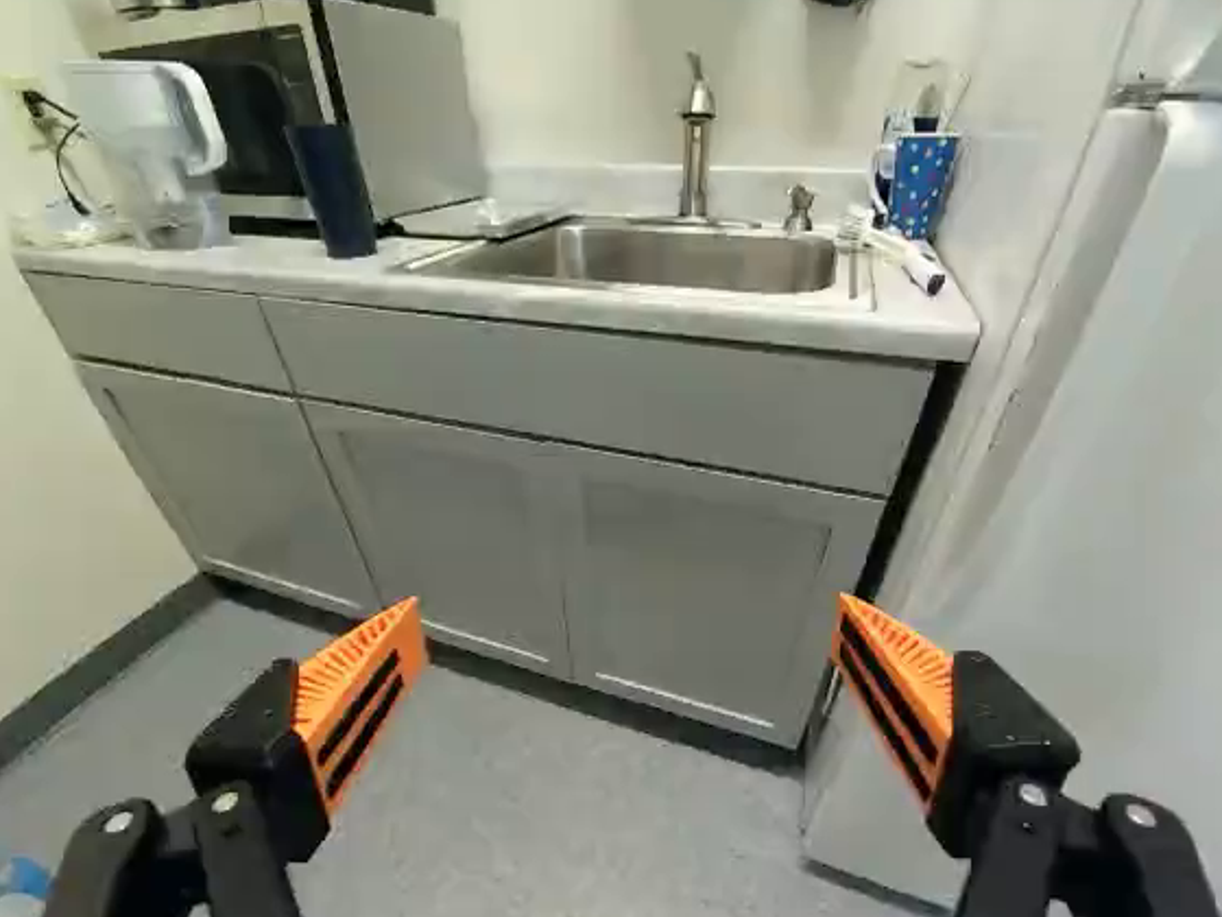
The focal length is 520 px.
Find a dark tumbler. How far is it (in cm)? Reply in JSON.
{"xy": [330, 186], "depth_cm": 70.4}
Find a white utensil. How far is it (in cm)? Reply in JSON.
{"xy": [911, 265], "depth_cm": 62.0}
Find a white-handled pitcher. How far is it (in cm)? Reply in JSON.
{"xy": [151, 147], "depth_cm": 73.3}
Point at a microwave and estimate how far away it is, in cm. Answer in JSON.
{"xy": [398, 108], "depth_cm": 87.1}
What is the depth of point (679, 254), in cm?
92.8
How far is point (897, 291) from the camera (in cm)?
57.7
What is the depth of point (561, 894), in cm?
76.8
